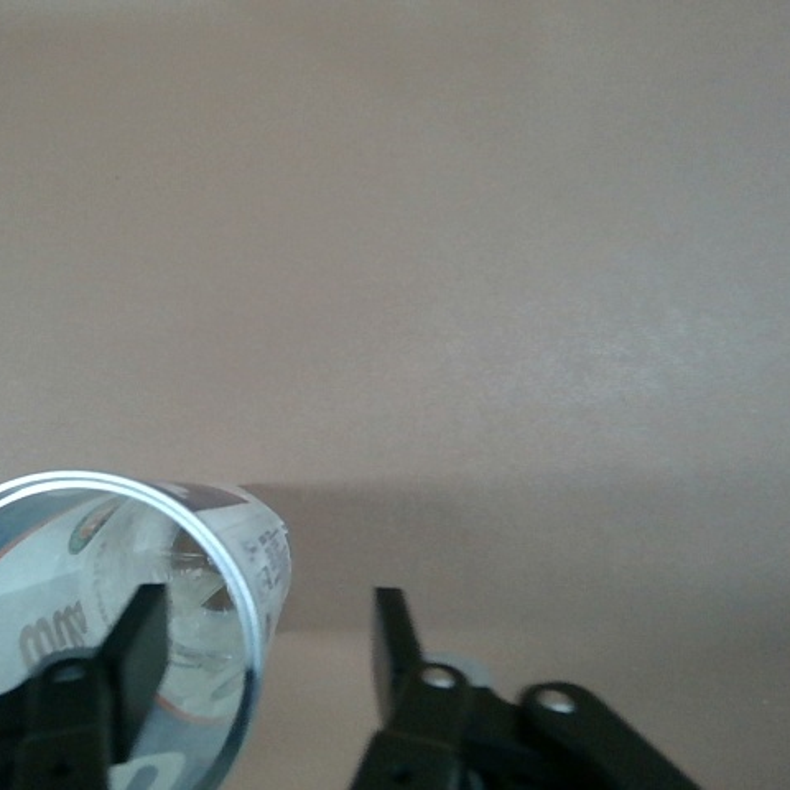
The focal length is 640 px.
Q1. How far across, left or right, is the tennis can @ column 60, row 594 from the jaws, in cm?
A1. 7.1 centimeters to the left to line up with the tennis can @ column 60, row 594.

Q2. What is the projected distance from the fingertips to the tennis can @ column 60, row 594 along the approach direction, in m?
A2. 0.043 meters forward.

